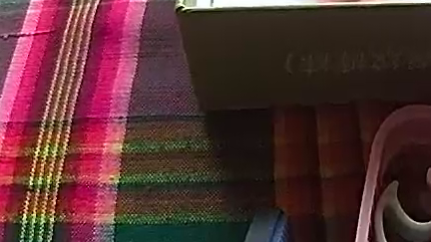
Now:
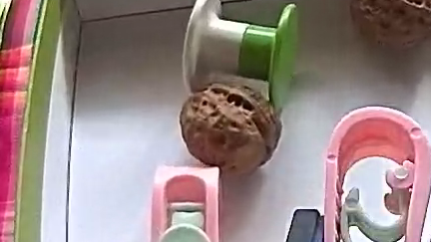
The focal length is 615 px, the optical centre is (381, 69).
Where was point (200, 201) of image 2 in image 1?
out of view
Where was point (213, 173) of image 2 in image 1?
out of view
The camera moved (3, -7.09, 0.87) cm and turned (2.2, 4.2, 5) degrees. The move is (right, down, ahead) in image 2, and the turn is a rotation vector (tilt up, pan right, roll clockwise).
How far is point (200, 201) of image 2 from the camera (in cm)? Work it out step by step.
Same point in image 1: out of view, so can't triangulate
Depth by eye ≈ 15.5 cm
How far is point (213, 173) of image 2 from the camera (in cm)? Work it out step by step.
Same point in image 1: out of view, so can't triangulate
Depth by eye ≈ 16.1 cm
